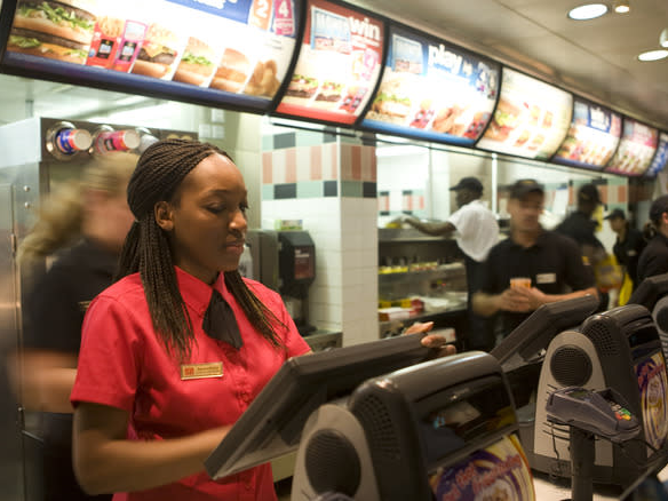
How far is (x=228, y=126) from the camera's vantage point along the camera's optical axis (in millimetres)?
4444

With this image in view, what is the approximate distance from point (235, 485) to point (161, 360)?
0.96ft

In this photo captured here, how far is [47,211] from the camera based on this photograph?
7.08 ft

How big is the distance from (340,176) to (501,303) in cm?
148

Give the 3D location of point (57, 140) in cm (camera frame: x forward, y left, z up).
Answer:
(272, 122, 49)

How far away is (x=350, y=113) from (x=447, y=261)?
2.71 metres

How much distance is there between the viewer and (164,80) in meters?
2.98

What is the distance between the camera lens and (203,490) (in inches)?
46.9

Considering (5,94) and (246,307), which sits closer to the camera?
(246,307)

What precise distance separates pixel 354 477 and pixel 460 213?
453cm

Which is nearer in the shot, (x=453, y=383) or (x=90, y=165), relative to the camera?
(x=453, y=383)

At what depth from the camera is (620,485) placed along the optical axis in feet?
5.48

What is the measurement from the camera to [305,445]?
931 mm

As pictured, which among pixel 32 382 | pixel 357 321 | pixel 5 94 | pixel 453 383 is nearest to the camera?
pixel 453 383

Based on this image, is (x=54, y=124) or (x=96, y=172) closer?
(x=96, y=172)

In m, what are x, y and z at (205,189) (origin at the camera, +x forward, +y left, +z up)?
(1.26, 0.26, 0.12)

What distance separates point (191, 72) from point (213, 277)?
2.00 meters

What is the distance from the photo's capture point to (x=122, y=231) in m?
2.06

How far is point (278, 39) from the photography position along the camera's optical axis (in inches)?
134

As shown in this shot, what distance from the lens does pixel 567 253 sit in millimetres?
3465

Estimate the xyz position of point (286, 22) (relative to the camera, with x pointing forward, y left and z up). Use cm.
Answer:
(340, 26, 124)

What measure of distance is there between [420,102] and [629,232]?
3.83 meters

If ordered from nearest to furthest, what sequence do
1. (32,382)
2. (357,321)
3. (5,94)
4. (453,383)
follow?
(453,383) < (32,382) < (357,321) < (5,94)
